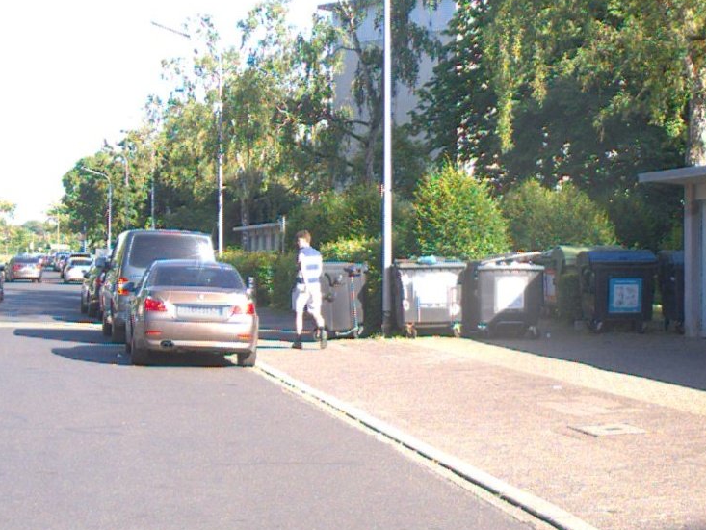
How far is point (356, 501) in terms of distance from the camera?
33.6ft

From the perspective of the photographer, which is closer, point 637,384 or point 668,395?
point 668,395

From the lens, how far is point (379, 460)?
12.3 m

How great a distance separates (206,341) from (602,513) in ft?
40.2

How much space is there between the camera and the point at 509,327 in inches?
1062

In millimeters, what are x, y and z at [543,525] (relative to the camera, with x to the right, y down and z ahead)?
(1167, 1522, 9568)

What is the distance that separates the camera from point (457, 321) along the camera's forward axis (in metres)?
27.0

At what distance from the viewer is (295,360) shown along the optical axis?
77.7 feet

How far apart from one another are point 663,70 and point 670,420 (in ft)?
68.1

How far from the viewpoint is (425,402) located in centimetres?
1685

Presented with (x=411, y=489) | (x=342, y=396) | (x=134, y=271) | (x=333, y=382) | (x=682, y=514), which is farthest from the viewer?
(x=134, y=271)

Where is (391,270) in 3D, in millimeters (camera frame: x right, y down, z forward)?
(673, 84, 27423)

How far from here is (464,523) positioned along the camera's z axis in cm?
940

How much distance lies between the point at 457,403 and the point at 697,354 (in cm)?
751

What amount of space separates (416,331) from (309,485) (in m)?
17.2

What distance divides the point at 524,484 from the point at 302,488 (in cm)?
160

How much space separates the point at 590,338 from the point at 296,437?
14.3 meters

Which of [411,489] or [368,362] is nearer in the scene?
[411,489]

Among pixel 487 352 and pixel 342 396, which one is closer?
pixel 342 396

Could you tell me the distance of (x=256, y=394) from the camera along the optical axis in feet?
59.6

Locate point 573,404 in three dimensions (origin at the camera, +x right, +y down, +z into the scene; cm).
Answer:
(227, 137, 1609)

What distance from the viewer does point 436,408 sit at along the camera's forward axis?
53.7 ft

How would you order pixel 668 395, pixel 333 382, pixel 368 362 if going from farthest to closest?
pixel 368 362 > pixel 333 382 > pixel 668 395
